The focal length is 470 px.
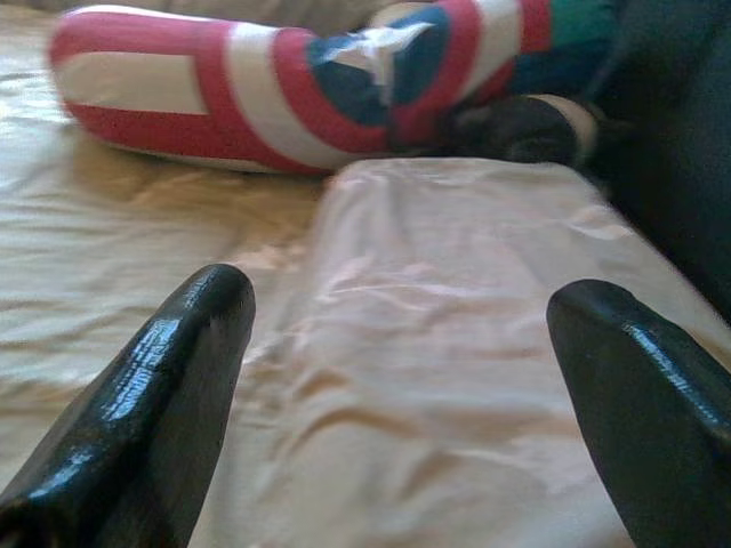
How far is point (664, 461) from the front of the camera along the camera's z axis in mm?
66

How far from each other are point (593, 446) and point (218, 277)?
8.0 cm

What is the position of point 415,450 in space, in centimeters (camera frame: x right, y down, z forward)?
(3.0, 11.1, 28.5)

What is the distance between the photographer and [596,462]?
86 millimetres

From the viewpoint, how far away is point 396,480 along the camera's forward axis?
0.889ft

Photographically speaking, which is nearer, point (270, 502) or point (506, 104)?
point (270, 502)

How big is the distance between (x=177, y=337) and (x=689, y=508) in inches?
3.03

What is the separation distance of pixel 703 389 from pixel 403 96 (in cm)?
64.8

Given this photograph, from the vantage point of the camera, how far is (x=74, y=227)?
578 mm

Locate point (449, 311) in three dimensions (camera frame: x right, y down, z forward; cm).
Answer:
(7.0, 3.3, 39.2)

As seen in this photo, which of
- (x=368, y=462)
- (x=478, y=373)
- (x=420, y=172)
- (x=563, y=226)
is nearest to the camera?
(x=368, y=462)

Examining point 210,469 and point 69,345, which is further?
point 69,345

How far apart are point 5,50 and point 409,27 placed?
2.827 feet

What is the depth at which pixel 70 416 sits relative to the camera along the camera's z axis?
5.9 cm

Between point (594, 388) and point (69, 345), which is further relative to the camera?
point (69, 345)

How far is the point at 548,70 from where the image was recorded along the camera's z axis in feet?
2.229

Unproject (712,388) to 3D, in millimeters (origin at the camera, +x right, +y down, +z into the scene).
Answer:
(47, 16, 61)

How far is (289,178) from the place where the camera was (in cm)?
71.8

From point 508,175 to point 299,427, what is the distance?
1.384 ft

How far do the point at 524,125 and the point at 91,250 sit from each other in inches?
23.00

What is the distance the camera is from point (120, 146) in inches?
27.13

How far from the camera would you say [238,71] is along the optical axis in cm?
61.0

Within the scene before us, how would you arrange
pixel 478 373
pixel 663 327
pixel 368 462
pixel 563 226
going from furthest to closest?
pixel 563 226 > pixel 478 373 > pixel 368 462 > pixel 663 327
